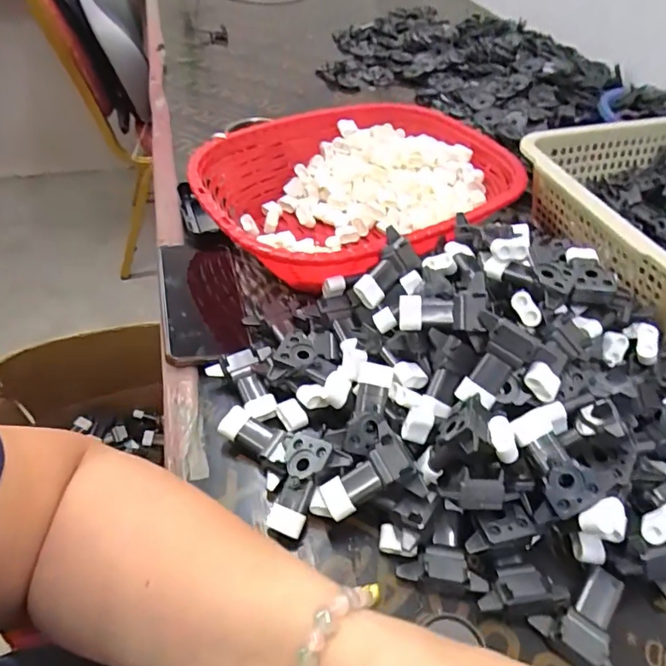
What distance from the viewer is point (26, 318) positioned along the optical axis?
4.892 feet

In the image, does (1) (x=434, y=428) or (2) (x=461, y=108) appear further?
(2) (x=461, y=108)

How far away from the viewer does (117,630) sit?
0.254 meters

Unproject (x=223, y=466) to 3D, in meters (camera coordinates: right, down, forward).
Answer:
(-0.085, 0.104, 0.387)

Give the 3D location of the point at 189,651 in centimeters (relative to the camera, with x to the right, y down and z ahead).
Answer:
(-6.6, 14.8, 23.4)

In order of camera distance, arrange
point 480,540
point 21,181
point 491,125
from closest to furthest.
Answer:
point 480,540, point 491,125, point 21,181

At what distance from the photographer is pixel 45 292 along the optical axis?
1.507 metres

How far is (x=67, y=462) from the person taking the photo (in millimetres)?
317

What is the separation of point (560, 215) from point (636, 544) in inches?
13.95

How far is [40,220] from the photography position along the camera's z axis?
1578mm

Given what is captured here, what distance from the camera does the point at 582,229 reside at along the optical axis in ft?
1.670

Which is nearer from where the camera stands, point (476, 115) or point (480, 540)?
point (480, 540)

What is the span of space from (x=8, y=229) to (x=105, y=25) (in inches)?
29.90

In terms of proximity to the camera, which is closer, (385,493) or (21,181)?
(385,493)

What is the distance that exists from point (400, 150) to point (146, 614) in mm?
558

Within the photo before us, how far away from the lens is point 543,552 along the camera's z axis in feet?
1.123

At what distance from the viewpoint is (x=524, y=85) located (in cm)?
83.0

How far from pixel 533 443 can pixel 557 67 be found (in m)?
0.769

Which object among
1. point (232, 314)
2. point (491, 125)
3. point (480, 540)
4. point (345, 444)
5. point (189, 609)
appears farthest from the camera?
point (491, 125)

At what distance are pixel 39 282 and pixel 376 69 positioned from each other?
1.195 metres

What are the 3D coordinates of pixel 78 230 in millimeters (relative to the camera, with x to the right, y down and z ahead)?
(-801, -323, 1558)

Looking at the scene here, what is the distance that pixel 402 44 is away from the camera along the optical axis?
3.277ft

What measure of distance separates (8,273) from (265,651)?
5.532 feet
